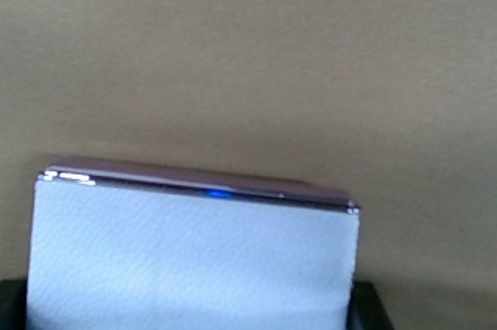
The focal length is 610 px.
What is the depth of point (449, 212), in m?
0.153
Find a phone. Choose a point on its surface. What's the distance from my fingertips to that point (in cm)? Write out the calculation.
Where the fingertips would meet: at (191, 304), depth: about 16.4 cm
Phone: at (187, 291), depth: about 13.3 cm
Forward = object depth - fingertip depth = 13.3 - 16.4 = -3.1 cm
Right of the fingertips: about 0.1 cm
Down from the fingertips: about -1.4 cm
Total distance = sqrt(forward^2 + right^2 + down^2) = sqrt((-3.1)^2 + 0.1^2 + (-1.4)^2) = 3.4 cm
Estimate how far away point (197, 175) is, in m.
0.144
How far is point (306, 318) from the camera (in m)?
0.133
